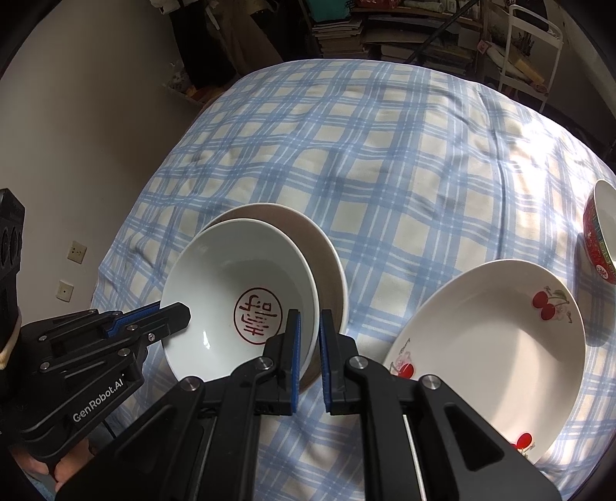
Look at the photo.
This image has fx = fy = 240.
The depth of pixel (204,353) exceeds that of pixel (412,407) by 3.3 inches.
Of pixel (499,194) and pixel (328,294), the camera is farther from pixel (499,194).
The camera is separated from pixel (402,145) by 7.9 inches.
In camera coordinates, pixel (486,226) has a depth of 6.4 inches.
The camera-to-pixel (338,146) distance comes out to 8.9 inches.
